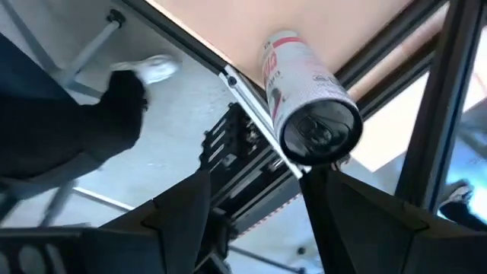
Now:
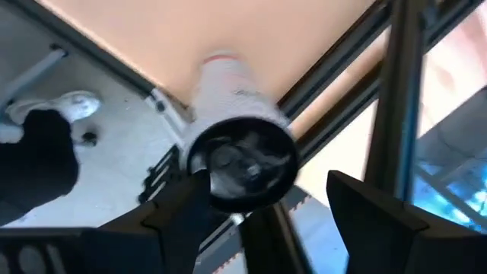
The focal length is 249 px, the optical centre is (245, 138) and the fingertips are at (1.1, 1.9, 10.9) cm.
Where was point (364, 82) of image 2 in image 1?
[419, 54]
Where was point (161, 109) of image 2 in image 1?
[233, 83]
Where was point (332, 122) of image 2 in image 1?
[384, 91]
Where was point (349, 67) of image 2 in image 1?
[404, 41]
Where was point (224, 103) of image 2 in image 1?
[308, 87]
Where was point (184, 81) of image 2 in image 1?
[251, 58]
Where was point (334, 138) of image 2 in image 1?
[385, 105]
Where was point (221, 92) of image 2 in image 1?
[302, 77]
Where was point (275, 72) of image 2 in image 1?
[334, 47]
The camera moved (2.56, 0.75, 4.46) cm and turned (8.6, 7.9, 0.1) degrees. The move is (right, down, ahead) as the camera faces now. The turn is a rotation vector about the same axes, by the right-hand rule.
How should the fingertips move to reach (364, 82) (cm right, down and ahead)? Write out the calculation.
Match in image 1: (419, 54)
Lens distortion: small, but the parallax is too slight for a reliable depth
Estimated depth ≈ 23.4 cm
Right of the camera = (x - centre x) * depth / focal length = (364 - 245) * 23.4 / 249 = 11.2 cm
Down from the camera = (y - centre y) * depth / focal length = (82 - 138) * 23.4 / 249 = -5.3 cm
Offset = (right, down, depth) - fingertips = (11.2, -5.3, 23.4) - (1.1, 1.9, 10.9) = (10.1, -7.2, 12.5) cm
Between the fingers? no
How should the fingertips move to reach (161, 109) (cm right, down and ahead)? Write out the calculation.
Match in image 1: (233, 83)
Lens distortion: small
With the camera's turn undone = (233, 83) rotated by (-8.6, -7.9, -0.1) degrees = (199, 121)
Shift in x = 199 - 161 = 38 px
Pixels from centre = 199 - 245 = -46 px
Depth = (focal length * move right - pixels from centre * move ahead) / shift = (249 * 2.56 - (-46) * 4.46) / 38 = (637.44 - (-205.16)) / 38 = 842.6 / 38 = 22.2 cm
Right of the camera = (x - centre x) * depth / focal length = (161 - 245) * 22.2 / 249 = -7.5 cm
Down from the camera = (y - centre y) * depth / focal length = (109 - 138) * 22.2 / 249 = -2.6 cm
Offset = (right, down, depth) - fingertips = (-7.5, -2.6, 22.2) - (1.1, 1.9, 10.9) = (-8.6, -4.5, 11.3) cm
Between the fingers? no
